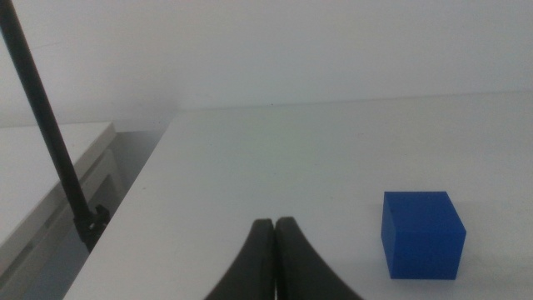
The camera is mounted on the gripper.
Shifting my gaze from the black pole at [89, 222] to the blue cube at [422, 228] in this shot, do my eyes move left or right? Right
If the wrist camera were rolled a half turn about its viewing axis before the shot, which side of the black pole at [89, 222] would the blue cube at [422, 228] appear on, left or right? Left
